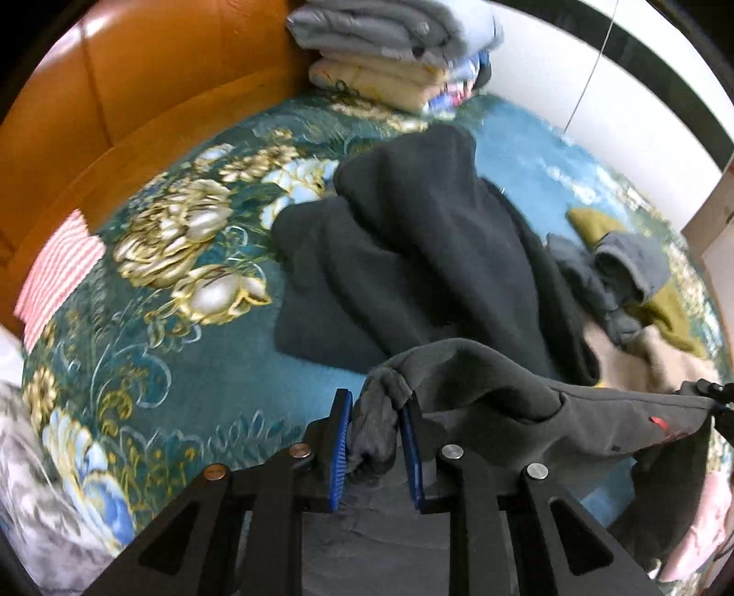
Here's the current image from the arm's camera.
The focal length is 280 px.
Say the depth of pixel (226, 455). (Unit: mm) Number only.
=> 211
Along the viewing direction, how far away is pixel (201, 225)? (Unit: mm) Number only.
=> 339
Pixel (214, 420) — depth? (Unit: mm) Number only.
=> 225
how far apart pixel (423, 154) and pixel (226, 455)
(Unit: mm) Number only.
=> 357
How far into the scene is pixel (304, 112), counting from the camera? (Unit: mm) Number only.
=> 542
Can you tell how far pixel (147, 450) is from the camera? (Unit: mm) Number only.
=> 192
How far back from the lens is pixel (168, 403)? (Unit: mm) Number only.
=> 224
What distance is pixel (423, 154) from the camera at? (Unit: mm) Number only.
=> 257
